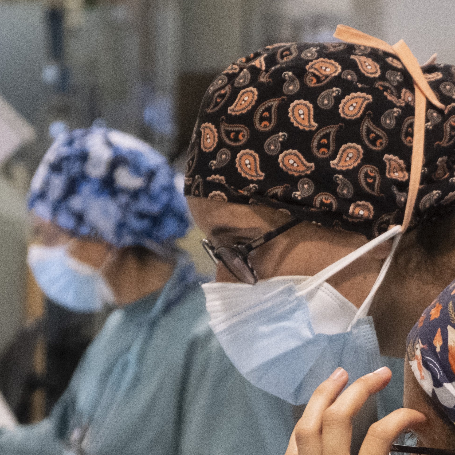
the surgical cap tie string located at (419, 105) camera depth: 1.4 m
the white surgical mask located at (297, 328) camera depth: 1.5 m
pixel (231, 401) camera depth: 2.0 m
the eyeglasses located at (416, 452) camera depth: 1.2 m
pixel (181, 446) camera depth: 2.0 m
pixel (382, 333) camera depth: 1.5 m
